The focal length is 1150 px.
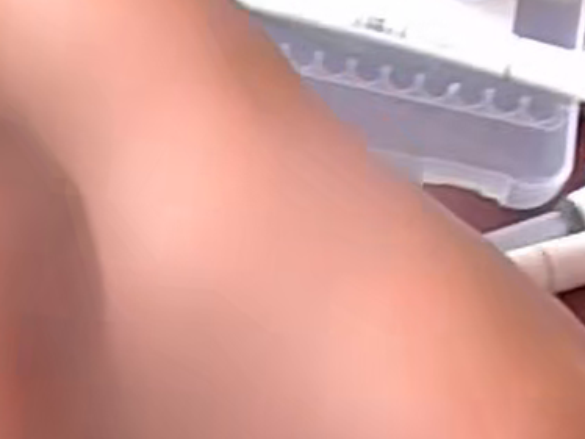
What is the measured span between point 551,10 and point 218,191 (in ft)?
0.974

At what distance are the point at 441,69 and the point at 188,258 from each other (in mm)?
225

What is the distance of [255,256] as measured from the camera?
0.639 feet

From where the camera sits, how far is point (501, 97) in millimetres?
402

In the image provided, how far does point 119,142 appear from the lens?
0.209m

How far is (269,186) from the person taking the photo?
0.660 feet

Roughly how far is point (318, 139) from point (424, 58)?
0.687 feet

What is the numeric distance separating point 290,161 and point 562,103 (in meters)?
0.215

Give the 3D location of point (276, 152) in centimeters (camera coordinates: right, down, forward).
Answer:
(-0.3, -1.2, 20.4)

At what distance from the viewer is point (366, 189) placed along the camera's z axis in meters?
0.198

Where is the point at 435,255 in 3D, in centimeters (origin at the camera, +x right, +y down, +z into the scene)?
(2.3, 0.6, 18.7)

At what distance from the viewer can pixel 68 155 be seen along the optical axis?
21.1 cm

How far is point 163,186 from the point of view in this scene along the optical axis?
0.205 meters

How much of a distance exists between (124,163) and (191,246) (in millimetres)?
22

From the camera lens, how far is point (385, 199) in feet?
0.648

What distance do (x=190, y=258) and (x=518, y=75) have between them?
226mm

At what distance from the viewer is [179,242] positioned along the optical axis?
0.655 ft

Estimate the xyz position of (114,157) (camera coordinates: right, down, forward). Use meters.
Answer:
(-0.032, -0.011, 0.208)
